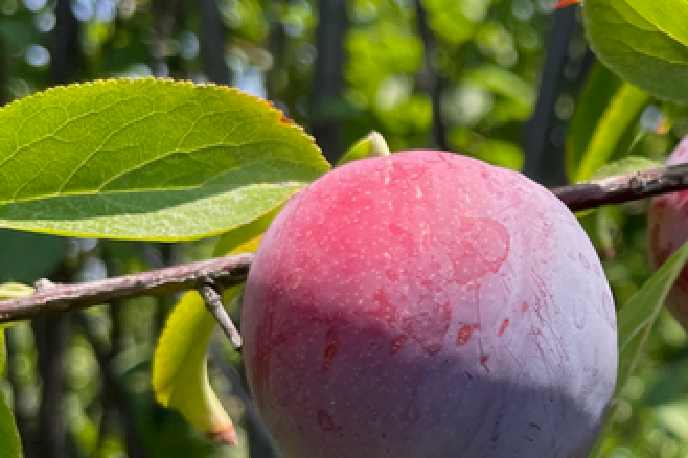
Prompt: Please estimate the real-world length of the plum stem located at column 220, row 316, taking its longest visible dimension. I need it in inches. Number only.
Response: 0.4

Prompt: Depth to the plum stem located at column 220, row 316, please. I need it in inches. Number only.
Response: 8.8

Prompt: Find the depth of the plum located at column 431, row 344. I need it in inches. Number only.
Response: 8.6

